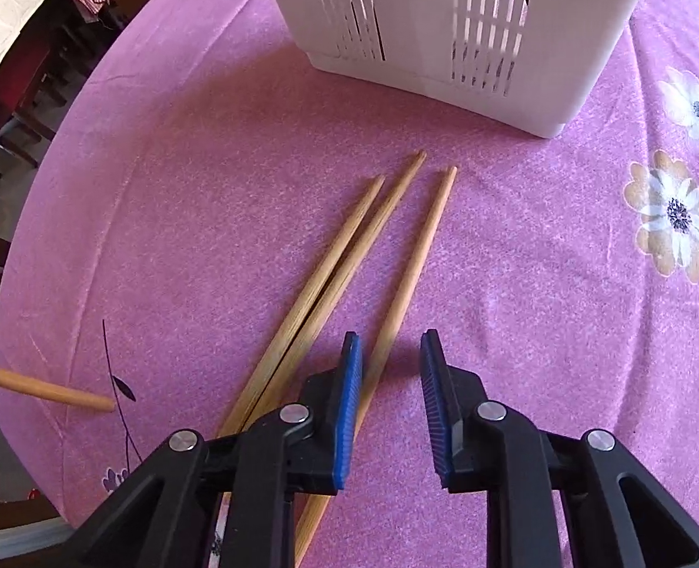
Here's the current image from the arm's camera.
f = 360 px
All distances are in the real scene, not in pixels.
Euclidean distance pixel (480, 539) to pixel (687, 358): 117 millimetres
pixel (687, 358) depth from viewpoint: 103 millimetres
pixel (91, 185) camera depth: 190 millimetres
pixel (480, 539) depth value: 111 millimetres
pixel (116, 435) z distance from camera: 153 millimetres
